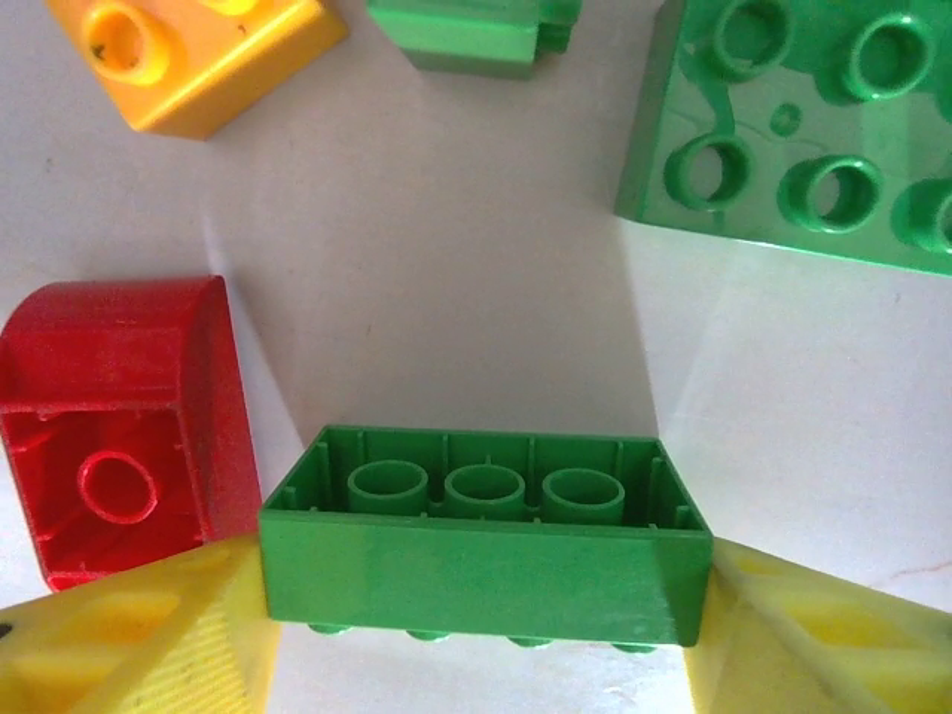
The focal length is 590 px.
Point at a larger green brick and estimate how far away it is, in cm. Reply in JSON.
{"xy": [803, 134], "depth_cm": 7.2}
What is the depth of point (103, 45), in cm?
7.5
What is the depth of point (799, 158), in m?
0.074
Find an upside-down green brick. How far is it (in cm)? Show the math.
Location: (484, 558)
Opposite edges: (260, 528), (712, 546)
Apparent span = √((712 − 260)² + (546 − 528)²) = 452 px
Actual span ≈ 6.3 cm
Depth = focal length × actual span / apparent span = 590 × 6.3 / 452 = 8.2 cm
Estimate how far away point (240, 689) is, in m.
0.078
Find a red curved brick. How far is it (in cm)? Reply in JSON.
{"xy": [119, 424], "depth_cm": 9.3}
